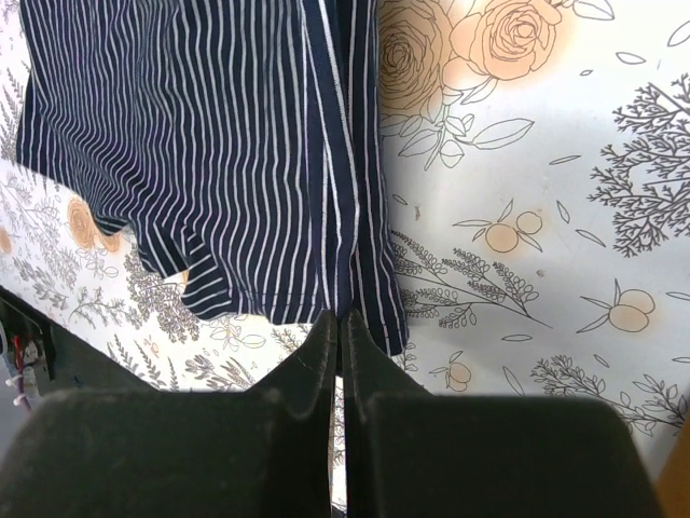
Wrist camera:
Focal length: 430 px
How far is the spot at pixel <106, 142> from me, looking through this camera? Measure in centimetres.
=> 27.9 cm
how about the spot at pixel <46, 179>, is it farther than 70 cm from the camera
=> no
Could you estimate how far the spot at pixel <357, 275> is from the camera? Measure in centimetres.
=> 15.8 cm
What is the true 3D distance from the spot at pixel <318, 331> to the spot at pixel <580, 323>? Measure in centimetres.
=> 9.3 cm
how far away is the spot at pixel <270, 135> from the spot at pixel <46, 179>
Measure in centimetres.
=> 25.8 cm
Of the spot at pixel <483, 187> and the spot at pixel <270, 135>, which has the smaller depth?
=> the spot at pixel <483, 187>
